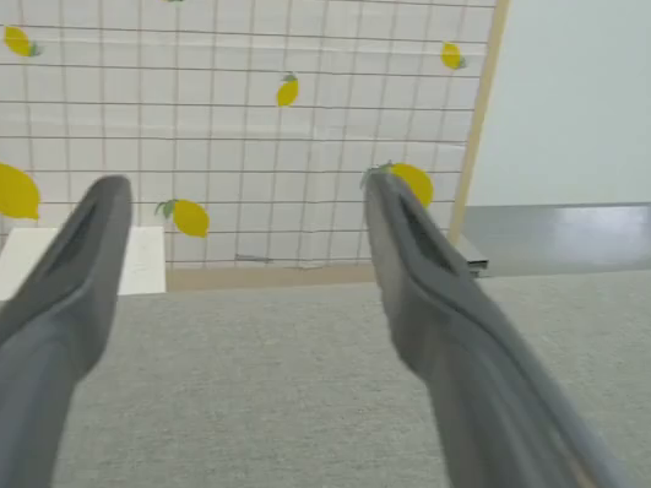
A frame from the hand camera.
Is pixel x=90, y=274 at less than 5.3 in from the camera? yes
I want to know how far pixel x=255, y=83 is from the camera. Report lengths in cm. Estimated at 80 cm.
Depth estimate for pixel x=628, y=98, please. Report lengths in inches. Approximately 47 in.
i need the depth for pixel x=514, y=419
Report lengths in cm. Approximately 8 cm.
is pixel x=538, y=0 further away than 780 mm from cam yes
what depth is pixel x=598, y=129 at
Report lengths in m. The depth is 1.21 m.
